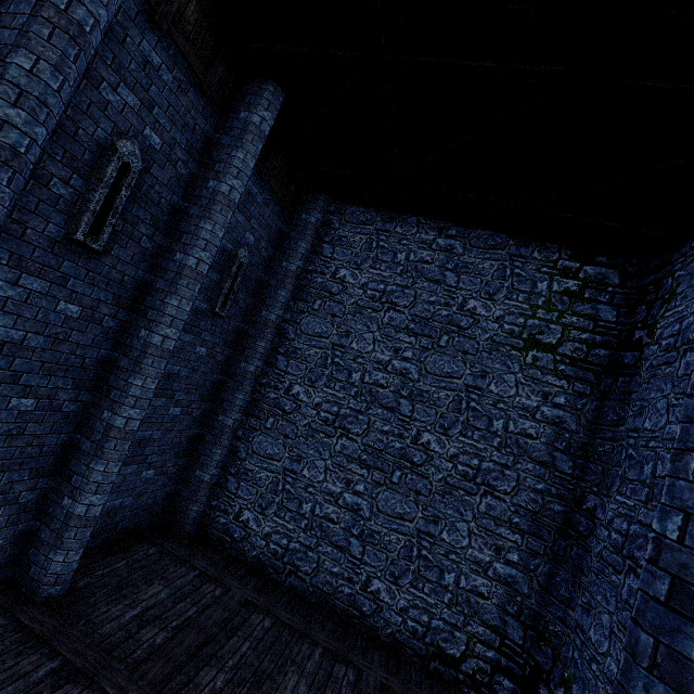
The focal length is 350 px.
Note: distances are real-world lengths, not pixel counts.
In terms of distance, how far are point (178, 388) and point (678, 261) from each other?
10.7m

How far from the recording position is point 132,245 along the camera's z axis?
583cm

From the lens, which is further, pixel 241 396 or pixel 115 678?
pixel 241 396

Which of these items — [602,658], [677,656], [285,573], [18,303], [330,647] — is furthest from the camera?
[285,573]

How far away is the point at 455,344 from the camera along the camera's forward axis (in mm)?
8523

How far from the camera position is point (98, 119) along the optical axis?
479 cm

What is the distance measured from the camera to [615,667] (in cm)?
484

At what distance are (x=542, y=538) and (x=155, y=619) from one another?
24.7 ft

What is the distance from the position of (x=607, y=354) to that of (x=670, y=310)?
1.47 meters

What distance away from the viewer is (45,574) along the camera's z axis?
18.2 feet

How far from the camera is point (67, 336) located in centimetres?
532

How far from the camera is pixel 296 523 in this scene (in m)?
8.49

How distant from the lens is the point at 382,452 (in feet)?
27.5

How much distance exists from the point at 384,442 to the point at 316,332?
339 cm

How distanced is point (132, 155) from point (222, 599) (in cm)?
821

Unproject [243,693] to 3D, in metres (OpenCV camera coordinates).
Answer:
(-1.57, 5.25, 5.26)

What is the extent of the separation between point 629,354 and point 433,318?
4.12 m

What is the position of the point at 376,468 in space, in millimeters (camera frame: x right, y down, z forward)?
(716, 2931, 8336)

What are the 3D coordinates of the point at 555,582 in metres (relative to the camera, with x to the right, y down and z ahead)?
(4.13, 4.66, 6.86)

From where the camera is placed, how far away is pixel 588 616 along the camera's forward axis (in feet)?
19.0

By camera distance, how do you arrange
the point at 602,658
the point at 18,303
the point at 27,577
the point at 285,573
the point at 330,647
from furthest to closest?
the point at 285,573 → the point at 330,647 → the point at 27,577 → the point at 602,658 → the point at 18,303

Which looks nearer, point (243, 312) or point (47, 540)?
point (47, 540)
